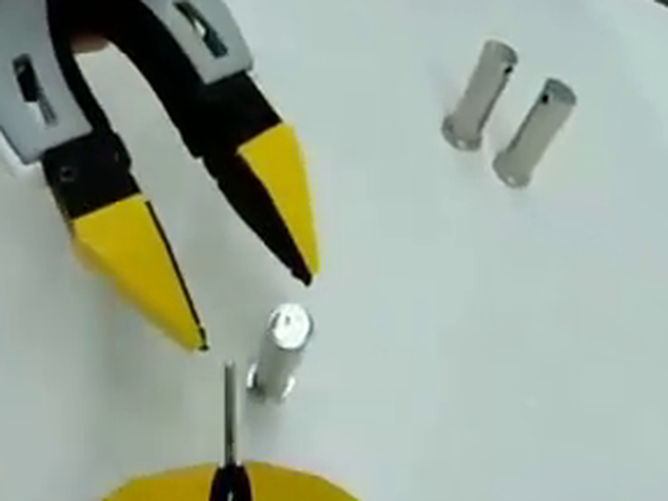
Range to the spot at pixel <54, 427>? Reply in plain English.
About 159 mm from the camera.
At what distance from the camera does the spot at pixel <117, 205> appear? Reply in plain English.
Close to 119 mm.
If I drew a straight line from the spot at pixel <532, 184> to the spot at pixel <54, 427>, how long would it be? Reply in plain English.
approx 276 mm
